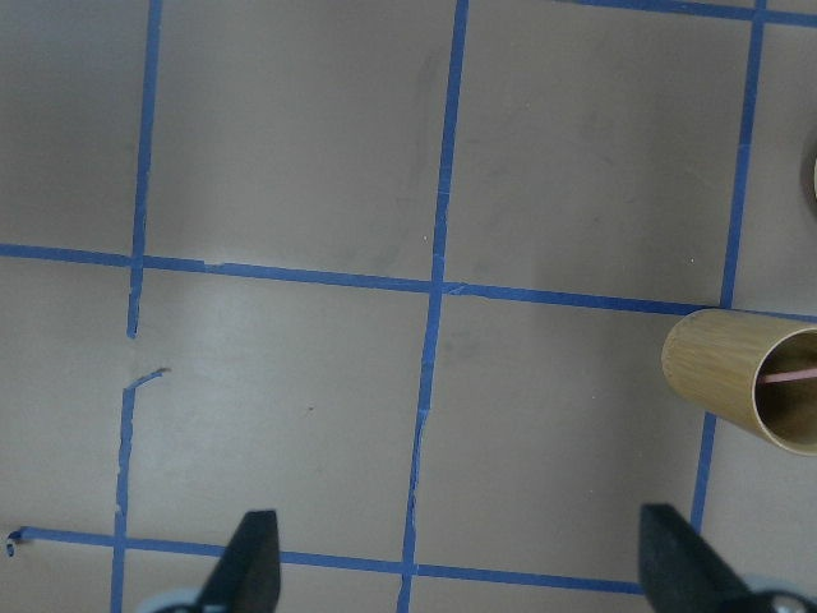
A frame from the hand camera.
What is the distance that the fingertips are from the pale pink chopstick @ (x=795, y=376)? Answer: 34.7 centimeters.
